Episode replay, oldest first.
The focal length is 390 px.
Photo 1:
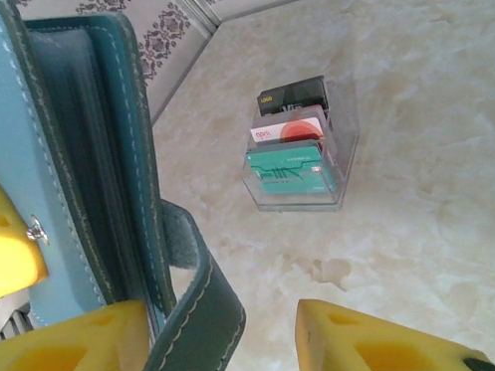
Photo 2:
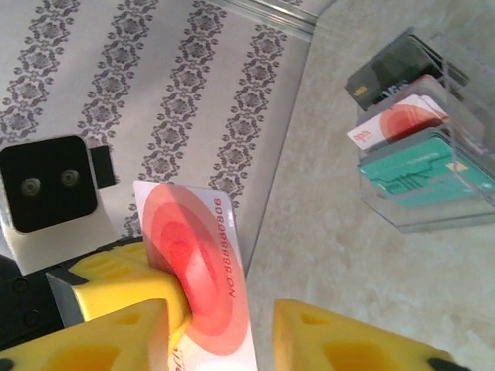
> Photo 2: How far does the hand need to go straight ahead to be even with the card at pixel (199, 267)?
around 21 millimeters
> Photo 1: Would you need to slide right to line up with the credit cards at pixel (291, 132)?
yep
